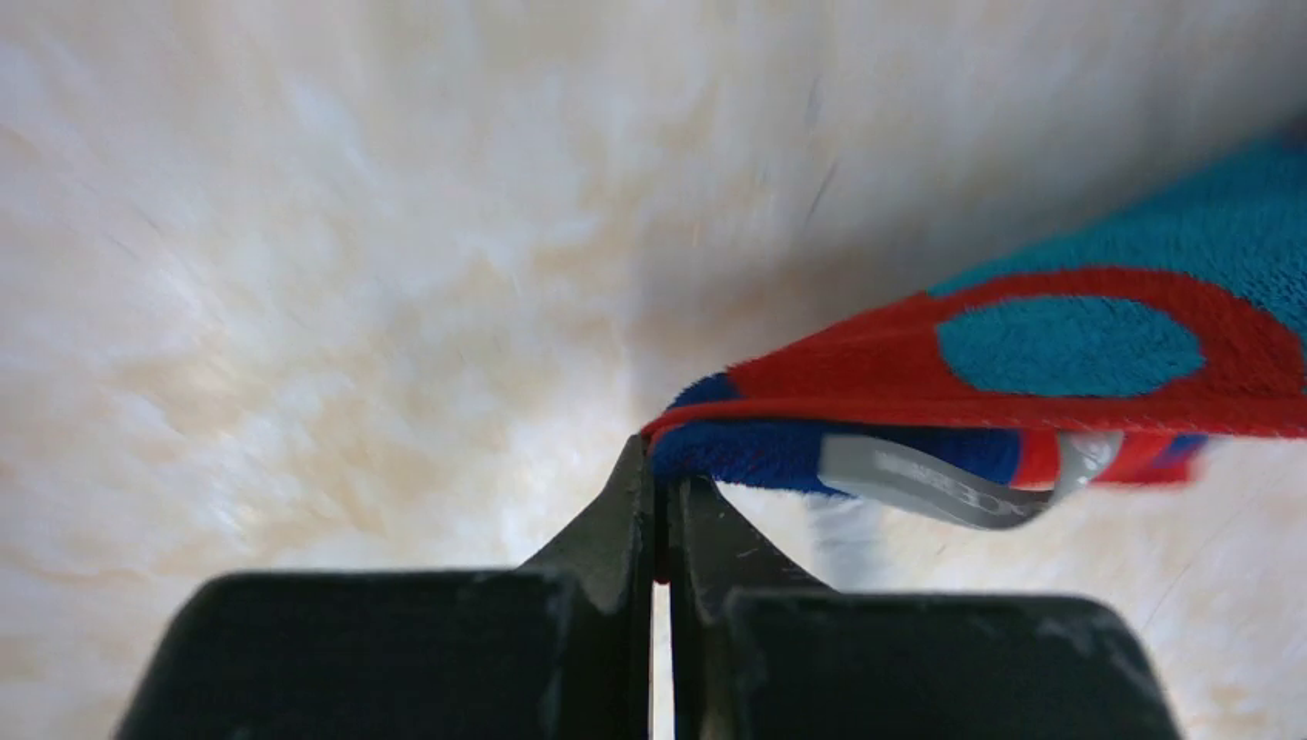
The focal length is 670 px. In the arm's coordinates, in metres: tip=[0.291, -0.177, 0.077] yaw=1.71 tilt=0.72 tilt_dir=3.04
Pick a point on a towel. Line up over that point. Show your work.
Towel: pixel (1127, 332)
Spot straight below the gripper: (626, 401)
Error right in the image: about 0.104 m
Error up in the image: about 0.028 m
Image right, in the arm's axes = (cos(yaw), sin(yaw)) = (cos(1.71), sin(1.71)) = (-0.139, 0.990)
Image up, in the arm's axes = (-sin(yaw), cos(yaw)) = (-0.990, -0.139)
Move = error right * image right + error up * image up = 0.104 * (-0.139, 0.990) + 0.028 * (-0.990, -0.139) = (-0.042, 0.099) m
New position = tip + move = (0.291, -0.177) + (-0.042, 0.099) = (0.249, -0.078) m
Length of the move = sqrt((-0.042)^2 + 0.099^2) = 0.108 m
Lined up before moving (within 0.02 m)? 0.108 >= 0.02, so no
